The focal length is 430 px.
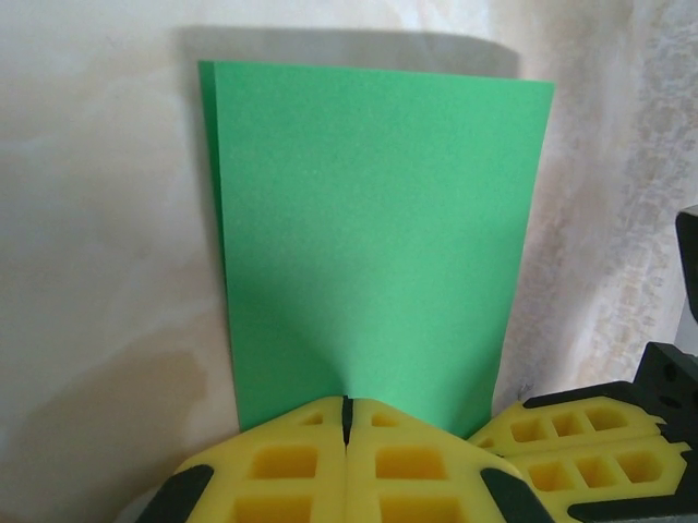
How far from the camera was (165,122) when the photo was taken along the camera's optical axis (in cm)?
5.1

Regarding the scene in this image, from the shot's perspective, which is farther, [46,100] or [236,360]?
[236,360]

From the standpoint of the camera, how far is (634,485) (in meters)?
0.11

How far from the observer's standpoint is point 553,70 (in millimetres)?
115

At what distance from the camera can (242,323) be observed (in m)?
0.07

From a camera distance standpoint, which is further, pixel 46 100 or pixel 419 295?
pixel 419 295

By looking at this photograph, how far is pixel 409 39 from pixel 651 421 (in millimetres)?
127

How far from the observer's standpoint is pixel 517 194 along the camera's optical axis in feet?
0.36

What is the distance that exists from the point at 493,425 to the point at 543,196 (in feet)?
0.25

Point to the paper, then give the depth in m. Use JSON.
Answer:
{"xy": [371, 229], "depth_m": 0.078}

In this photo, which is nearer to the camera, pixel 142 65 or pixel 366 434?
pixel 142 65

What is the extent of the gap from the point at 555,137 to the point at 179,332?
11.9 cm

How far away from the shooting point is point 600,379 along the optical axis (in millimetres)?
242

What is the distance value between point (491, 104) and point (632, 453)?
102 mm

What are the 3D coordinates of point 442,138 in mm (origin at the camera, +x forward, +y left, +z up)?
(84, -20, 25)

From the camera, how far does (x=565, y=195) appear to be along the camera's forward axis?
14.2 centimetres

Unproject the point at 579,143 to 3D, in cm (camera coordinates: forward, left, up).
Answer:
(14.0, -7.8, 4.0)

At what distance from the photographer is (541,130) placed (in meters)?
0.11
